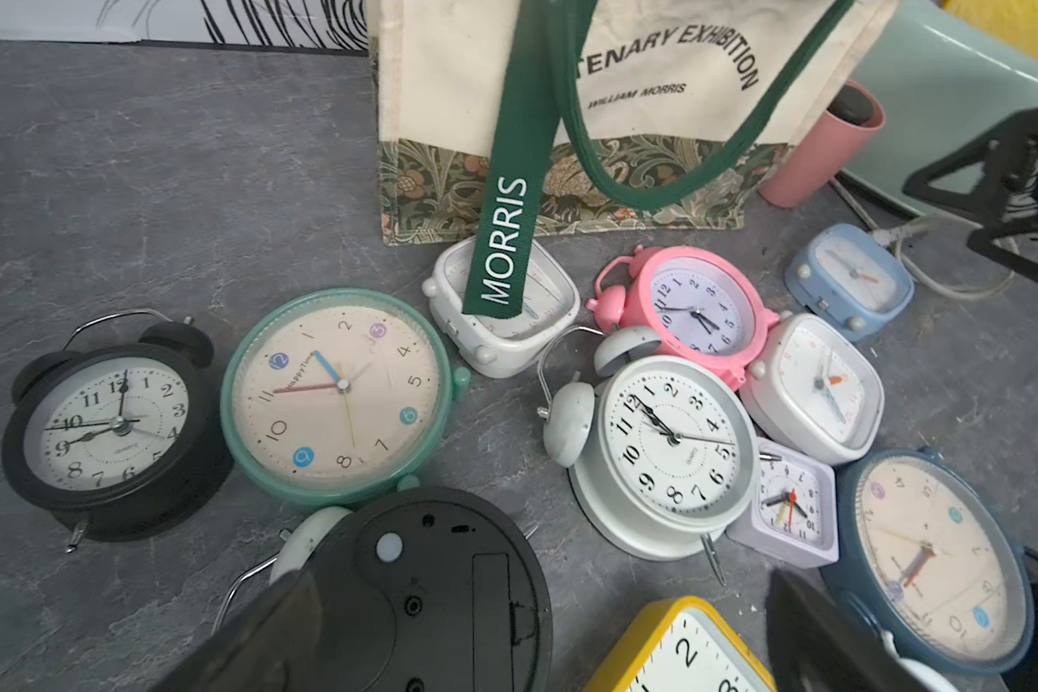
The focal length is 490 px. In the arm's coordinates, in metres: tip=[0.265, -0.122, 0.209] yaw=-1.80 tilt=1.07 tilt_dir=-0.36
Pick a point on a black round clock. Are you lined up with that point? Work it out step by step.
Black round clock: pixel (445, 610)
Spot straight below the gripper: (462, 629)
Gap right in the picture ≈ -0.008 m
Gap up in the picture ≈ 0.007 m
Picture right, in the arm's axes = (cos(yaw), sin(yaw)) = (cos(-1.80), sin(-1.80)) = (-0.227, -0.974)
Picture up, in the arm's axes = (-sin(yaw), cos(yaw)) = (0.974, -0.227)
Move = gap right × picture right + gap up × picture up = -0.008 × (-0.227, -0.974) + 0.007 × (0.974, -0.227) = (0.009, 0.006) m
Target = tip + move = (0.265, -0.122) + (0.009, 0.006) = (0.274, -0.116) m
Length of the move = √(0.009² + 0.006²) = 0.011 m
Lined up (within 0.02 m)? 0.011 < 0.02, so yes
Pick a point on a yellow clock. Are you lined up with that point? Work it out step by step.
Yellow clock: pixel (678, 686)
Spot straight below the gripper: (462, 629)
Gap right in the picture ≈ 0.114 m
Gap up in the picture ≈ -0.022 m
Picture right, in the arm's axes = (cos(yaw), sin(yaw)) = (cos(-1.80), sin(-1.80)) = (-0.227, -0.974)
Picture up, in the arm's axes = (-sin(yaw), cos(yaw)) = (0.974, -0.227)
Move = gap right × picture right + gap up × picture up = 0.114 × (-0.227, -0.974) + (-0.022) × (0.974, -0.227) = (-0.047, -0.106) m
Target = tip + move = (0.265, -0.122) + (-0.047, -0.106) = (0.218, -0.228) m
Length of the move = √((-0.047)² + (-0.106)²) = 0.116 m
Lined up (within 0.02 m)? 0.116 ≥ 0.02, so no
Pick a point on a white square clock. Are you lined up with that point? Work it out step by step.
White square clock: pixel (554, 303)
Spot straight below the gripper: (462, 629)
Gap right in the picture ≈ 0.051 m
Gap up in the picture ≈ 0.188 m
Picture right, in the arm's axes = (cos(yaw), sin(yaw)) = (cos(-1.80), sin(-1.80)) = (-0.227, -0.974)
Picture up, in the arm's axes = (-sin(yaw), cos(yaw)) = (0.974, -0.227)
Move = gap right × picture right + gap up × picture up = 0.051 × (-0.227, -0.974) + 0.188 × (0.974, -0.227) = (0.172, -0.092) m
Target = tip + move = (0.265, -0.122) + (0.172, -0.092) = (0.437, -0.214) m
Length of the move = √(0.172² + (-0.092)²) = 0.195 m
Lined up (within 0.02 m)? 0.195 ≥ 0.02, so no
